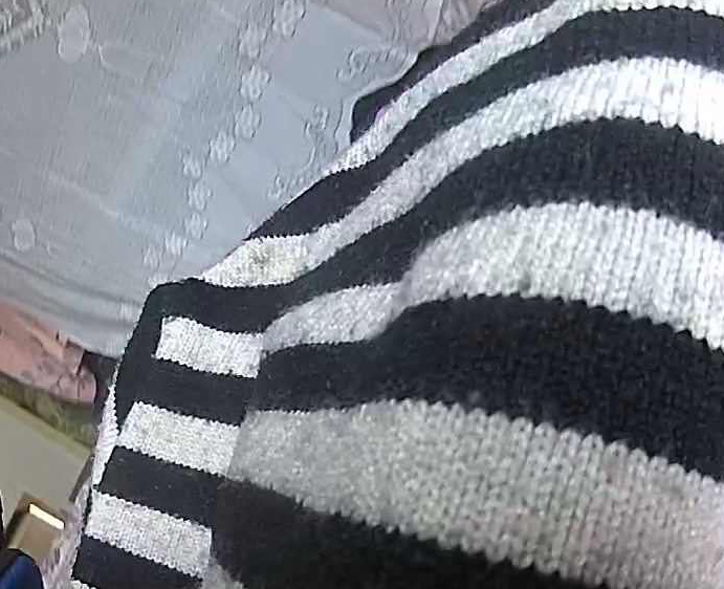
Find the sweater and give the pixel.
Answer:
(490, 499)

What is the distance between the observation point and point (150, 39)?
796 mm

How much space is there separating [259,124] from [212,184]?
137mm

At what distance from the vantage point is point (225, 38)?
0.779 m

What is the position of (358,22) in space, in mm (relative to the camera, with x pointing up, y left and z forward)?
(327, -1, 727)

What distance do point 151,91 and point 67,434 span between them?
134.8 cm

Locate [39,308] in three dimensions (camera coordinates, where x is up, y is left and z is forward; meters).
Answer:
(-0.016, 0.659, 1.210)

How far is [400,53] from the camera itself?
745 mm

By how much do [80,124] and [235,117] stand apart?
0.260m

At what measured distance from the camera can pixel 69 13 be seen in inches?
30.81

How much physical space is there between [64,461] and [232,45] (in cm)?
156.9

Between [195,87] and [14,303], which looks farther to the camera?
[14,303]

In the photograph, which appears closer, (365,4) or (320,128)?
(365,4)

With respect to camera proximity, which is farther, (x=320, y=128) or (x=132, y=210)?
(x=132, y=210)

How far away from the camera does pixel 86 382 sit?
1.604m

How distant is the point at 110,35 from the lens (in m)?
0.799

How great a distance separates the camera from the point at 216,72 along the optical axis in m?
0.814

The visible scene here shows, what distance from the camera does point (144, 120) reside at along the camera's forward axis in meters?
0.880
